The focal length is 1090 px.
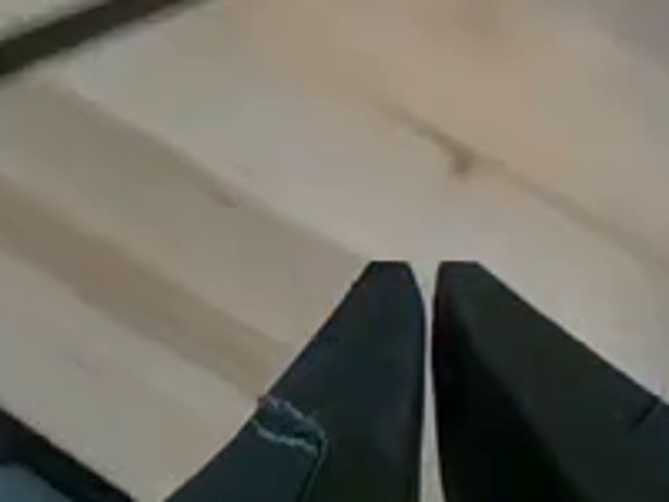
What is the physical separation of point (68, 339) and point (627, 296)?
0.637 ft

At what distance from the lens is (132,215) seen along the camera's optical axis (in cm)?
34.0

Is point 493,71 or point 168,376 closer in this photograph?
point 493,71

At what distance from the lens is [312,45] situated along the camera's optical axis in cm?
28.5

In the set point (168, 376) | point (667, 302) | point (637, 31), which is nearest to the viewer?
point (637, 31)

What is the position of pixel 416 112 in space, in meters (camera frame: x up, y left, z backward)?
(0.036, -0.021, -0.279)

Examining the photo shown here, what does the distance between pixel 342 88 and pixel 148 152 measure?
0.234 ft

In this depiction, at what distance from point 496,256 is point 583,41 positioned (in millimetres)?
63

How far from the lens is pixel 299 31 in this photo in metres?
0.285

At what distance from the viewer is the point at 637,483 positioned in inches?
2.60

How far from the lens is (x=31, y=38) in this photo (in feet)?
0.647

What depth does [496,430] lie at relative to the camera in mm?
81

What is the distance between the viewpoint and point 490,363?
8.3 centimetres

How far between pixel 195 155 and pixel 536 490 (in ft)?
0.837

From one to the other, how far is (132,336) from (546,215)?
0.153 meters

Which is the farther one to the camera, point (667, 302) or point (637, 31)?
point (667, 302)

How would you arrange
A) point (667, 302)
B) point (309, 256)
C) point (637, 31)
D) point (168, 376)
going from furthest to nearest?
point (168, 376), point (309, 256), point (667, 302), point (637, 31)

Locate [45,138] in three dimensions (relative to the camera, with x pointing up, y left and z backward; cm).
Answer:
(3.6, 9.1, -34.2)

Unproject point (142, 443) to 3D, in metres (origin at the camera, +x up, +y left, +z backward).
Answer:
(-0.065, 0.066, -0.384)

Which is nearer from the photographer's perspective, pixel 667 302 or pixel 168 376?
pixel 667 302

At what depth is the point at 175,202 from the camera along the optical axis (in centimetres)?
33.0

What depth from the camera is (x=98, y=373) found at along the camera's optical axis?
379mm

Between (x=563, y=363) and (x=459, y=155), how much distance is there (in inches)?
7.89
